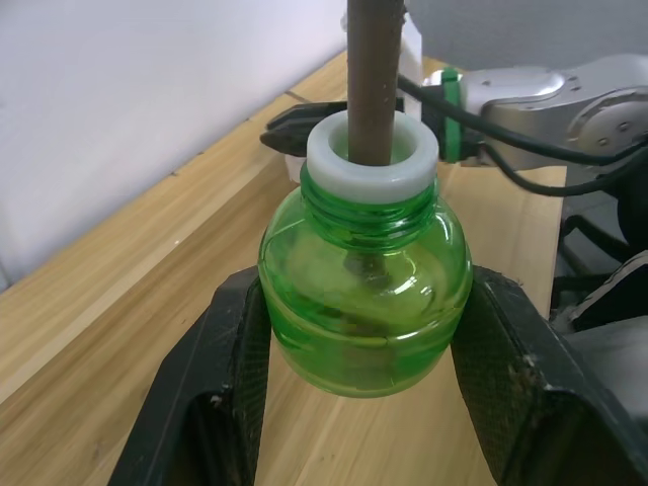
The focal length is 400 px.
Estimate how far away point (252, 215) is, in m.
0.300
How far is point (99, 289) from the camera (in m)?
0.241
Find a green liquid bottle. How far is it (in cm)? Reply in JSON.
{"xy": [365, 305], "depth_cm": 6.9}
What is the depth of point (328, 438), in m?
0.203
